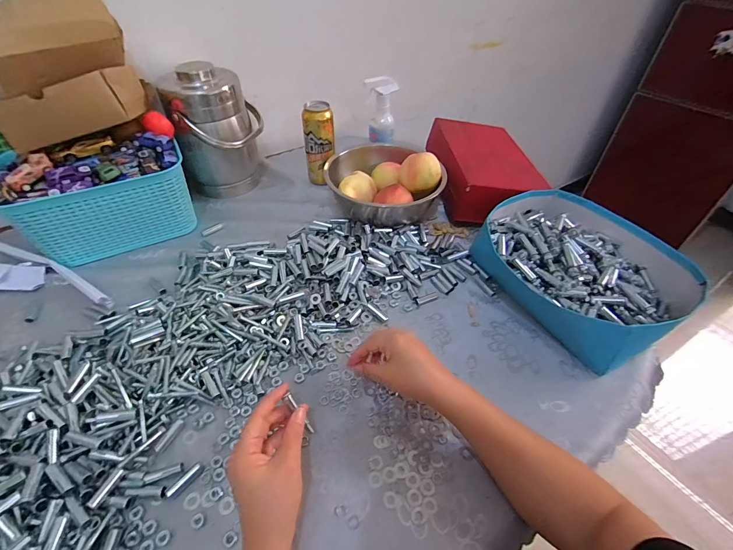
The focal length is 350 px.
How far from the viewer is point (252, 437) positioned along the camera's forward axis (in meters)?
0.33

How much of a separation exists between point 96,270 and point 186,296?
0.20 meters

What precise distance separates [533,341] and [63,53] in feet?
2.62

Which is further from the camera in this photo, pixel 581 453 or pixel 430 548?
pixel 581 453

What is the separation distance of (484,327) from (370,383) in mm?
202

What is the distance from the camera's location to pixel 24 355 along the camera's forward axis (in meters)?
0.48

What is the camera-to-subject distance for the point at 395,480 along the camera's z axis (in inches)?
15.37

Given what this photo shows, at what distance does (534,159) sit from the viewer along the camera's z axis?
2108 mm

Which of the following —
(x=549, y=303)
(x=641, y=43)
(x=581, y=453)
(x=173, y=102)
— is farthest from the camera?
(x=641, y=43)

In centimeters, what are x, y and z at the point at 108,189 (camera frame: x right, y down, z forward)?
(-41.3, -13.7, 55.9)

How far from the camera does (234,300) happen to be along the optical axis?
0.52 metres

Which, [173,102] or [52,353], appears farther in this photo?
[173,102]

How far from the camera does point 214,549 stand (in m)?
0.34

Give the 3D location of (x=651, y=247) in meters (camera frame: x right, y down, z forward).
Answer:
(0.460, -0.045, 0.566)

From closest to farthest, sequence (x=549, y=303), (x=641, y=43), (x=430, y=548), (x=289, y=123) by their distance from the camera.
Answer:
(x=430, y=548)
(x=549, y=303)
(x=289, y=123)
(x=641, y=43)

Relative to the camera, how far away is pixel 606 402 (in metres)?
0.46

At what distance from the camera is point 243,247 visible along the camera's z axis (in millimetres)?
625

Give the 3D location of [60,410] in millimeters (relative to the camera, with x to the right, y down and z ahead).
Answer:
(-356, 158, 408)

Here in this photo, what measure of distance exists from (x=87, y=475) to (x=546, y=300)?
57.7cm

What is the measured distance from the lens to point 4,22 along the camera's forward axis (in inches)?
18.02

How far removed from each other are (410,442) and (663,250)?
1.642 ft

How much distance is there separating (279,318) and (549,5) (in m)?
1.64

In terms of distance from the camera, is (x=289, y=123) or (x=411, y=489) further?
(x=289, y=123)
